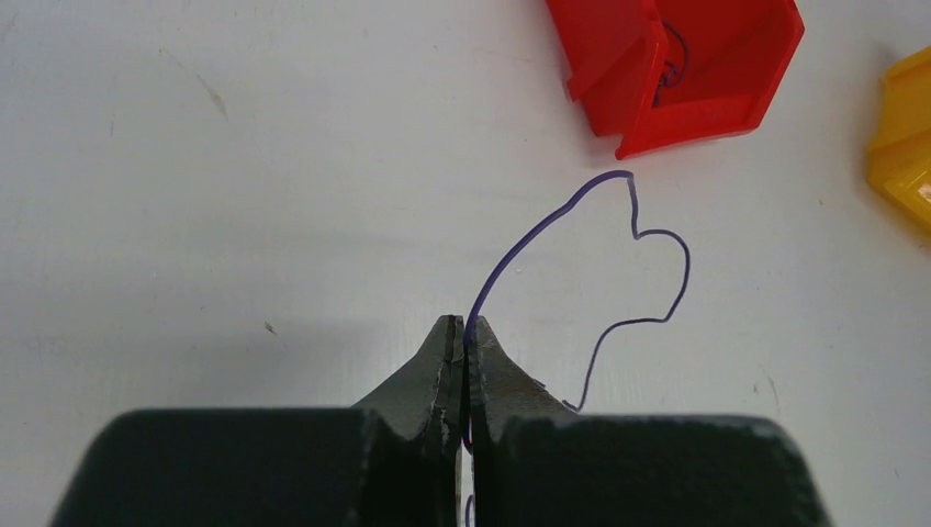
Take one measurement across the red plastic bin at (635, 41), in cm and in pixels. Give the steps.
Actual size ≈ 13.2 cm
Opposite edges: (570, 79), (781, 79)
Apparent size = 781 − 570 = 211 px
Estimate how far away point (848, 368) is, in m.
0.35
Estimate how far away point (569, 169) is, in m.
0.30
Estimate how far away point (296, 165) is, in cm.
24.2
